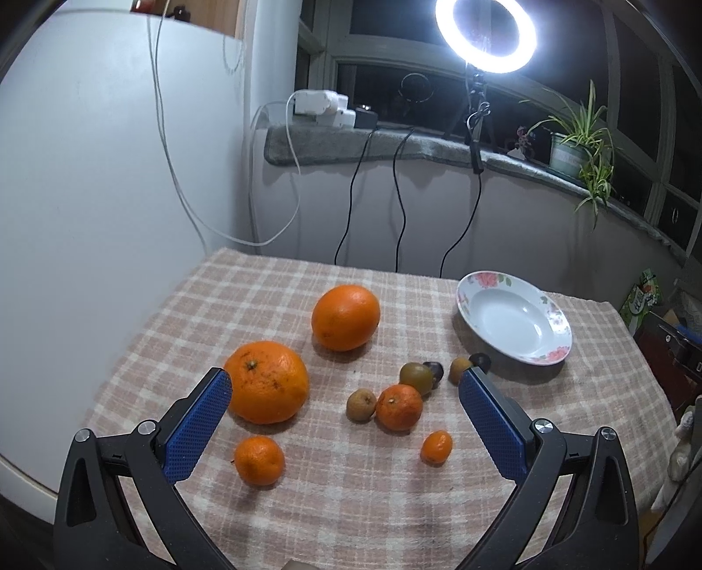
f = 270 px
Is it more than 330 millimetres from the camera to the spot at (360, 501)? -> Nope
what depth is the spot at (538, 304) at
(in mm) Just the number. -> 323
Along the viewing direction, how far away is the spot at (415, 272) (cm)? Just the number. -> 61
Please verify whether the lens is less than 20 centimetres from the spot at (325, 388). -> Nope
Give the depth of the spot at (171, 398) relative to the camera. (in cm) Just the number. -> 20
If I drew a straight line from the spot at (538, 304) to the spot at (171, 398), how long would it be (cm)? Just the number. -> 47
